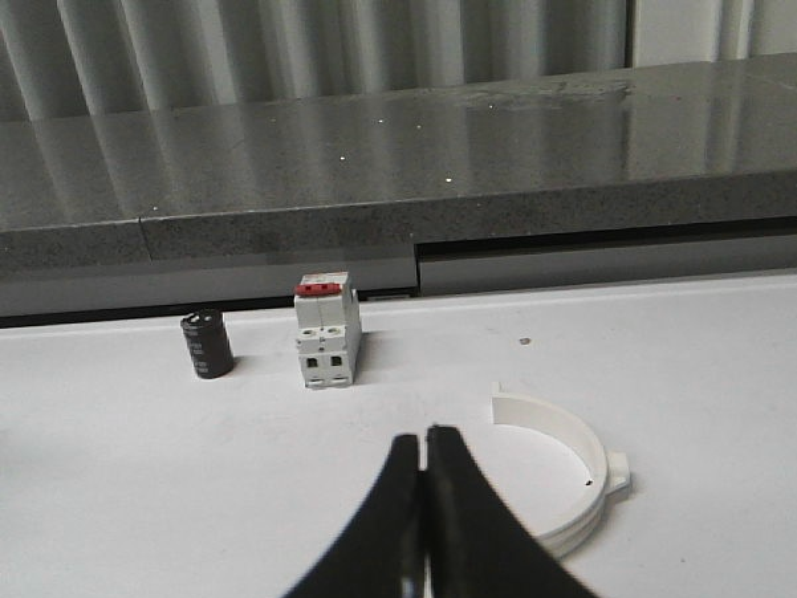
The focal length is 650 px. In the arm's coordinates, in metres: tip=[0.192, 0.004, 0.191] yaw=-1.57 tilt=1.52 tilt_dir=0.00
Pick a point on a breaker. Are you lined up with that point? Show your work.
Breaker: pixel (325, 297)
Where the gripper would land if lowered vertically: below the image
Error right in the image ≈ -0.081 m
Error up in the image ≈ 0.332 m
Image right, in the arm's axes = (cos(yaw), sin(yaw)) = (cos(-1.57), sin(-1.57)) = (0.001, -1.000)
Image up, in the arm's axes = (-sin(yaw), cos(yaw)) = (1.000, 0.001)
Move = error right × image right + error up × image up = -0.081 × (0.001, -1.000) + 0.332 × (1.000, 0.001) = (0.332, 0.081) m
New position = tip + move = (0.192, 0.004) + (0.332, 0.081) = (0.524, 0.085) m
Distance to move = √(0.332² + 0.081²) = 0.342 m
Lined up (within 0.02 m)? 0.342 ≥ 0.02, so no
